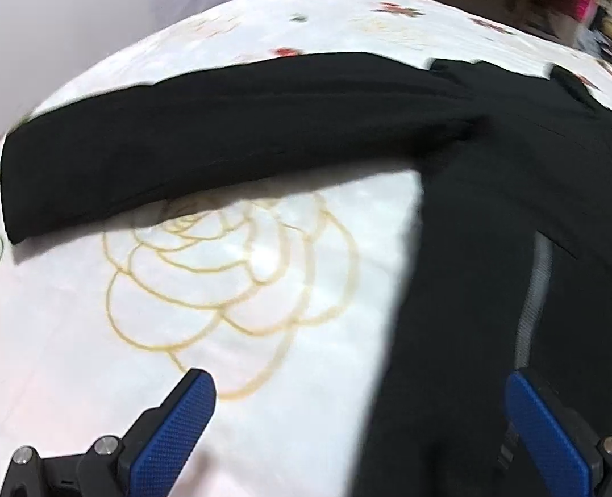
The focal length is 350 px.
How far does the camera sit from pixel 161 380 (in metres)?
0.17

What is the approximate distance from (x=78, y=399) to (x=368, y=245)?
214mm

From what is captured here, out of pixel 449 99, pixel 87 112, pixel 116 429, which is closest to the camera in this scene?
pixel 116 429

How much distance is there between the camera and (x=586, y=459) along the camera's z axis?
0.158ft

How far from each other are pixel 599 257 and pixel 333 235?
203 mm

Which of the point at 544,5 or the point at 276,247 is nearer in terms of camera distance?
the point at 276,247

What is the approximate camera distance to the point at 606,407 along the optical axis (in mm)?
130

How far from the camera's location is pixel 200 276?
0.22 metres

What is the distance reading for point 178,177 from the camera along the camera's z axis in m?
0.23

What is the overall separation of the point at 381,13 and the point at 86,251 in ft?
2.62

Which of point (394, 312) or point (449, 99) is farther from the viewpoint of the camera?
point (449, 99)

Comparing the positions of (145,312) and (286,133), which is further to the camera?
(286,133)

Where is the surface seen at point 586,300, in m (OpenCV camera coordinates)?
(0.179, 0.032, 0.170)

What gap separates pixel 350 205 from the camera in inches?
10.32

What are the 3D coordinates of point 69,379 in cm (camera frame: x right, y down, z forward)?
(-14.6, 7.4, 16.5)

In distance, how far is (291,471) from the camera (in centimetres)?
14.9

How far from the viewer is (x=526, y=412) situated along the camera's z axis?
80 millimetres

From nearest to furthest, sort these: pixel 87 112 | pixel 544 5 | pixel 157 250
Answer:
pixel 157 250, pixel 87 112, pixel 544 5

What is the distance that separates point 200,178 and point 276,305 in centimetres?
10.7

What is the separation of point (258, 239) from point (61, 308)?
149 millimetres

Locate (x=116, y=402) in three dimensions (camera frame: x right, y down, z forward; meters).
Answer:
(-0.110, 0.083, 0.163)

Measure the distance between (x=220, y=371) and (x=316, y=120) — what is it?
19.5 cm

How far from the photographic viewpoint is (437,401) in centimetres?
14.5
